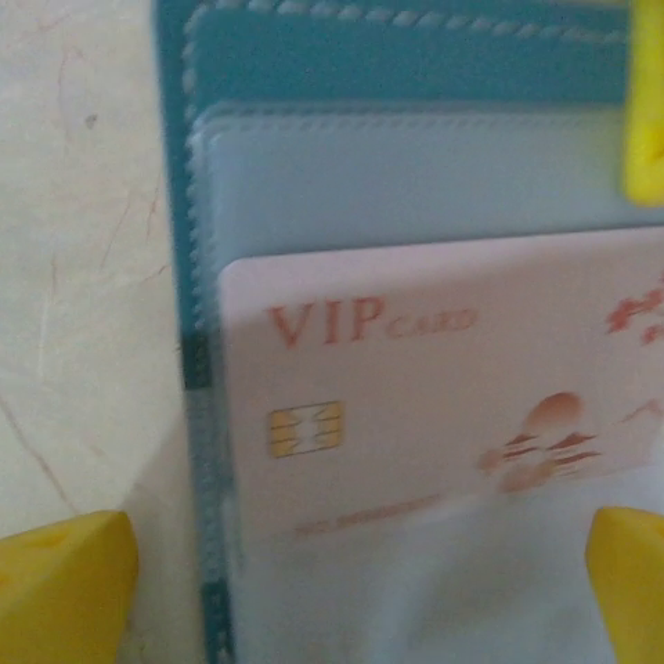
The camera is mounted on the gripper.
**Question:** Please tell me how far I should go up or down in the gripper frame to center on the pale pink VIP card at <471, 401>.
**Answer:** up by 0.020 m

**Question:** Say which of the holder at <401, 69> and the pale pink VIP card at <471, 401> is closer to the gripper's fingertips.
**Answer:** the pale pink VIP card

